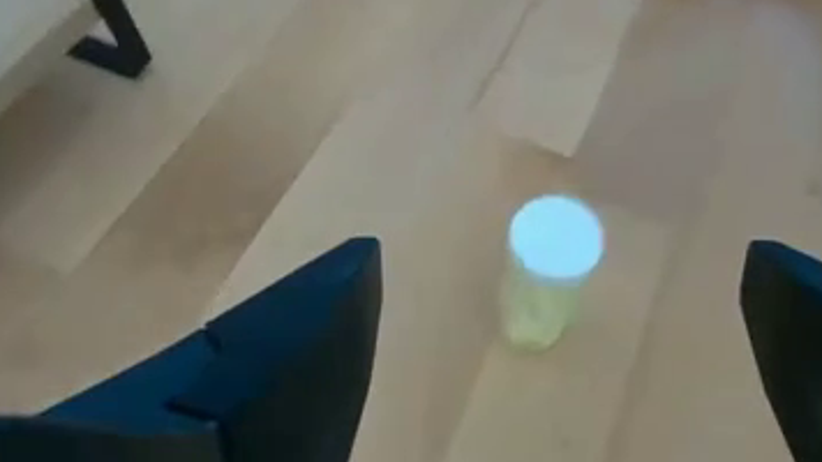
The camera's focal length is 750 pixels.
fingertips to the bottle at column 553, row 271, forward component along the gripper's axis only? 3.4 inches
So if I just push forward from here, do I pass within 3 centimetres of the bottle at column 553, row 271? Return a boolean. false
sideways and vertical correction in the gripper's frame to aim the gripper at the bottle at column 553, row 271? right by 0.2 inches, down by 1.8 inches
